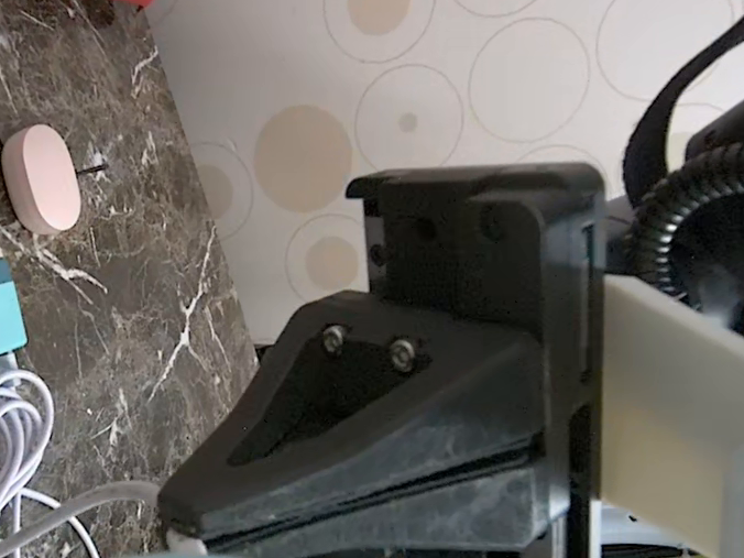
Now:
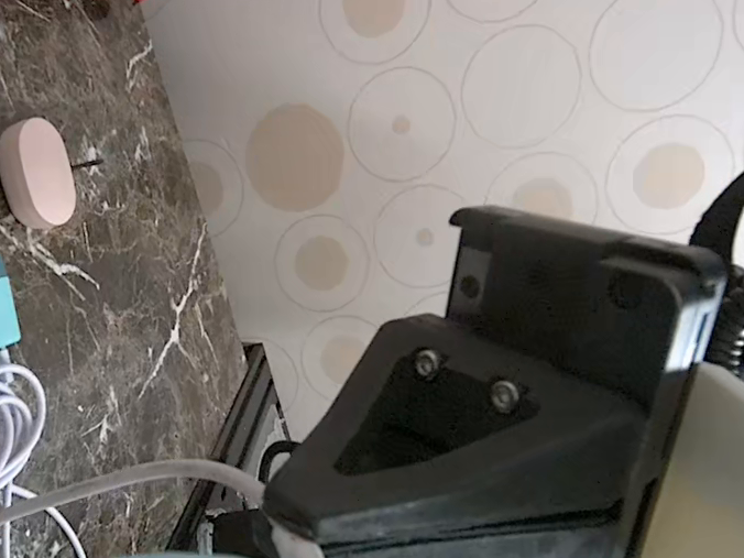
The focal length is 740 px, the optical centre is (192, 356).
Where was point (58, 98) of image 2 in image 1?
[63, 105]
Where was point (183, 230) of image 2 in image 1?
[191, 233]
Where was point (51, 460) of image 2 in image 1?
[60, 463]
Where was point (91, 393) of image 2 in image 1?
[100, 396]
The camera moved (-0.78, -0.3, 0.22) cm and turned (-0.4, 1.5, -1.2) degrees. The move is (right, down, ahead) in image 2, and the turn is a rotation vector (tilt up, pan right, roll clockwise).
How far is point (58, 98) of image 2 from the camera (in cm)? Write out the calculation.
In image 1: (63, 105)
Lens distortion: small, but non-square pixels can throw off triangulation
Estimated depth ≈ 52.2 cm
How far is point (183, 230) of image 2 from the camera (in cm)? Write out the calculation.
In image 1: (191, 233)
Lens distortion: small, but non-square pixels can throw off triangulation
Estimated depth ≈ 70.5 cm
